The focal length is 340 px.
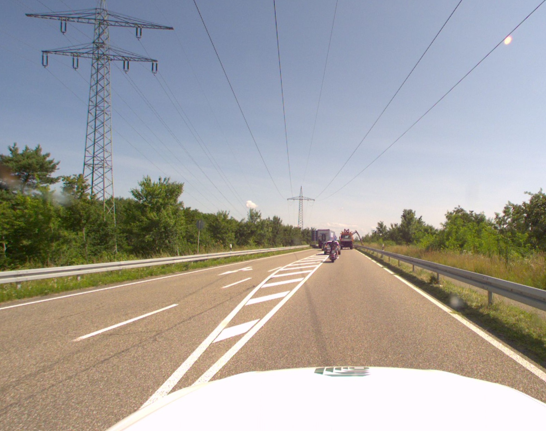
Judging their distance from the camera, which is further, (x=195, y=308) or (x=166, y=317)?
(x=195, y=308)

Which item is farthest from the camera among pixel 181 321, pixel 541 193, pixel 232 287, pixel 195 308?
pixel 541 193

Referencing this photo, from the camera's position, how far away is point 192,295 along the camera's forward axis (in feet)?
33.4

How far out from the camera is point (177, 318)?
7.15 metres

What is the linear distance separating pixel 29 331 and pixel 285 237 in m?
69.7

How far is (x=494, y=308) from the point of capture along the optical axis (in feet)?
19.8

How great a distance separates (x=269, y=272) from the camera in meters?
16.9

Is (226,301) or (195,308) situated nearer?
(195,308)

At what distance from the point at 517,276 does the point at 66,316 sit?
43.7ft

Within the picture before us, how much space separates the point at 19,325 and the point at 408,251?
93.1 ft

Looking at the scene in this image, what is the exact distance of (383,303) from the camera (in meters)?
7.48

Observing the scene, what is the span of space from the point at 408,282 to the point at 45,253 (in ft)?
67.2

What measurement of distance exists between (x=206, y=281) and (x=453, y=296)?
29.7 feet

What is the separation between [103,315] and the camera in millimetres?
7784

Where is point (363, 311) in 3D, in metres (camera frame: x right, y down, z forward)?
(1.96, 2.03, 6.87)

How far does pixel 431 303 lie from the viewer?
7.15 m

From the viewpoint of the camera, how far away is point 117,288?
1203 cm

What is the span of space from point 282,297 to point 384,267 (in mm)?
10370

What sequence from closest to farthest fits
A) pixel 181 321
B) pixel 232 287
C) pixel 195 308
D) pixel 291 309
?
pixel 181 321, pixel 291 309, pixel 195 308, pixel 232 287

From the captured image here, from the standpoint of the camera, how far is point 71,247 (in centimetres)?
2309

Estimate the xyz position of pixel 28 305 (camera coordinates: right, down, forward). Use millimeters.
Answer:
(-5780, 2225, 9379)

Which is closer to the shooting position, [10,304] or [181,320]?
[181,320]

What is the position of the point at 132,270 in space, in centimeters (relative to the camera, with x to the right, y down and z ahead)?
(-534, 220, 1450)
